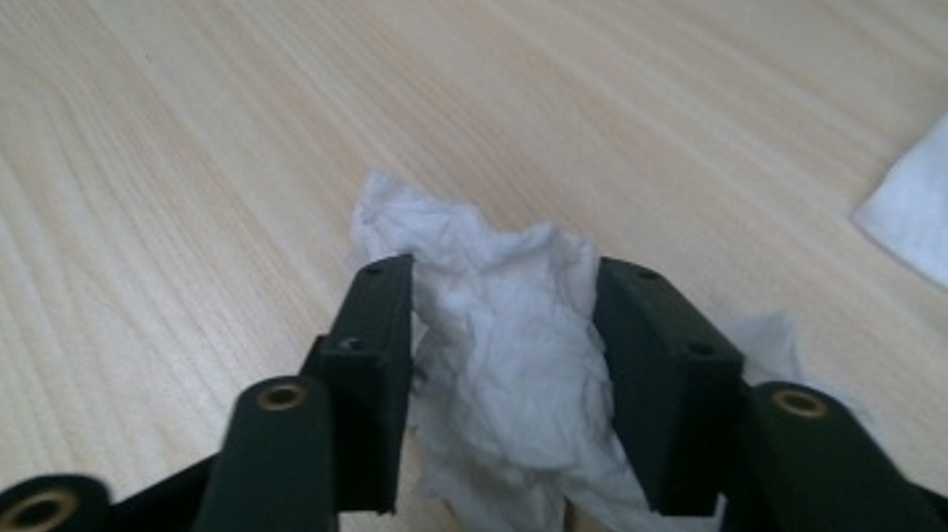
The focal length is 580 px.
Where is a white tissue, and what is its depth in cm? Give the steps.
Location: (512, 387)
Edge pixels: (415, 432), (599, 350)
Apparent size = √((599 - 415)² + (432 - 350)²) = 201 px
Real size ≈ 3.0 cm
Depth = focal length × real size / apparent size = 580 × 3.0 / 201 = 8.7 cm
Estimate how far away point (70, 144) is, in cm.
14.3
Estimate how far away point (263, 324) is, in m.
0.120
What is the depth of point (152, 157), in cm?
13.9
